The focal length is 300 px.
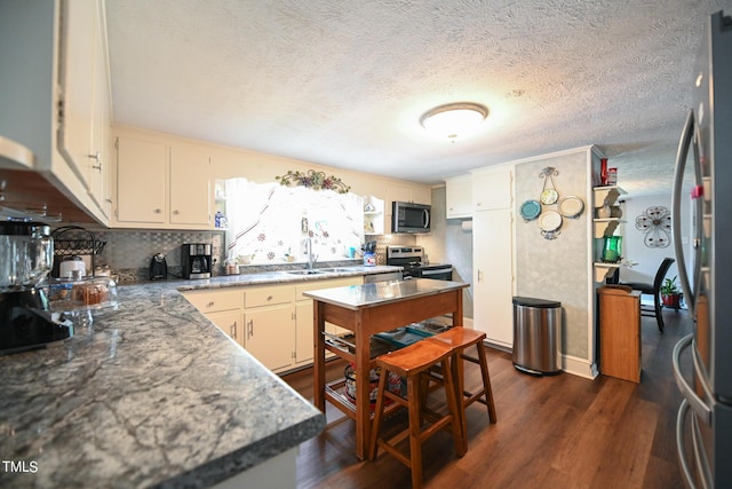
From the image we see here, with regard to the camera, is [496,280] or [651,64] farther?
[496,280]

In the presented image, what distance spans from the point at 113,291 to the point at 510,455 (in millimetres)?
2456

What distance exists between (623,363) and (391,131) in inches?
120

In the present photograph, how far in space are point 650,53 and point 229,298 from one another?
315cm

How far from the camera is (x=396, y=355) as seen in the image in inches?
68.0

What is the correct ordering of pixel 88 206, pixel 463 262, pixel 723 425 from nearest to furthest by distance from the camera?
1. pixel 723 425
2. pixel 88 206
3. pixel 463 262

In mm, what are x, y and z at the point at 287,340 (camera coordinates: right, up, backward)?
(-760, -933, -2934)

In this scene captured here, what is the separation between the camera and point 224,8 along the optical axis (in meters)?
1.22

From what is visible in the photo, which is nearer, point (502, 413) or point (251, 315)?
point (502, 413)

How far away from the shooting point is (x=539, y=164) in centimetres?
327

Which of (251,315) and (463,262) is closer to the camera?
(251,315)

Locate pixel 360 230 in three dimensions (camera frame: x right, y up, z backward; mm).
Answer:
(-73, 195, -4289)

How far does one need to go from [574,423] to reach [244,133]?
3.39m

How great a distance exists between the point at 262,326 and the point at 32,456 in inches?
93.6

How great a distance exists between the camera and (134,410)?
0.61m

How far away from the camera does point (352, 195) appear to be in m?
4.16

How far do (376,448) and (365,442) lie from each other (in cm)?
8

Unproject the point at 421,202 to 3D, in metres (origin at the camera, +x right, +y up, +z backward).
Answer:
(0.90, 0.69, -4.91)

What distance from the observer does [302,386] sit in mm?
2689

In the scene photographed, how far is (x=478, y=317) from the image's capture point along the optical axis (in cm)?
380

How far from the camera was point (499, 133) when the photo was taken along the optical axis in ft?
8.52

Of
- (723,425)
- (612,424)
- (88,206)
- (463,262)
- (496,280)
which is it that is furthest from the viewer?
(463,262)

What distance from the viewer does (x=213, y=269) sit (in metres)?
3.08
